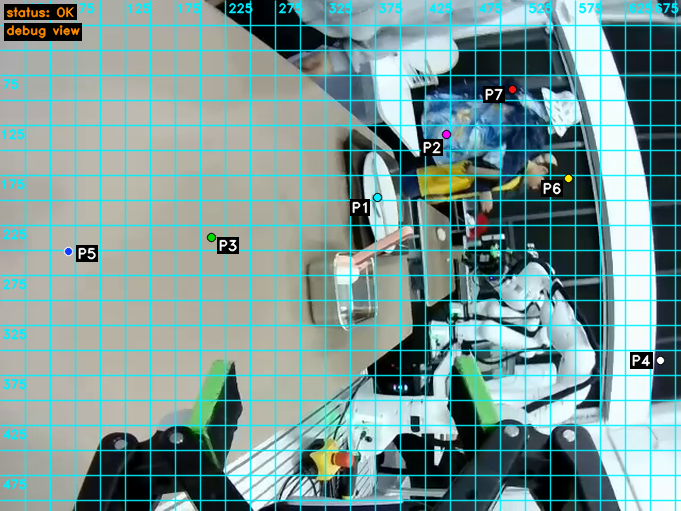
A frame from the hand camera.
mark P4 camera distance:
3.30 m.
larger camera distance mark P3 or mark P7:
Mark P7.
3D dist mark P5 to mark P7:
2.12 m.
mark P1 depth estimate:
0.96 m.
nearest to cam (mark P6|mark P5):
Mark P5.
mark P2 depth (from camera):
1.90 m.
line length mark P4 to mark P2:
3.94 m.
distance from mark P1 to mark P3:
0.60 m.
